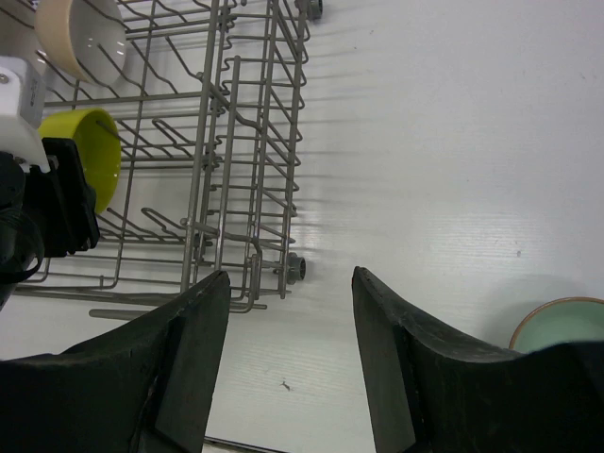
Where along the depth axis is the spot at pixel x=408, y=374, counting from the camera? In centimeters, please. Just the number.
7.3
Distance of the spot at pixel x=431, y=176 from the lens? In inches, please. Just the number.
16.3
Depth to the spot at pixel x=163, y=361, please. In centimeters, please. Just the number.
8.0
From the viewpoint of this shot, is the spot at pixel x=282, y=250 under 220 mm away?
no
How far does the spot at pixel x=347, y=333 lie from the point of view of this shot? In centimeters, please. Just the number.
41.4
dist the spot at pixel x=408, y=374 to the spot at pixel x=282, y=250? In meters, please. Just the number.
0.345
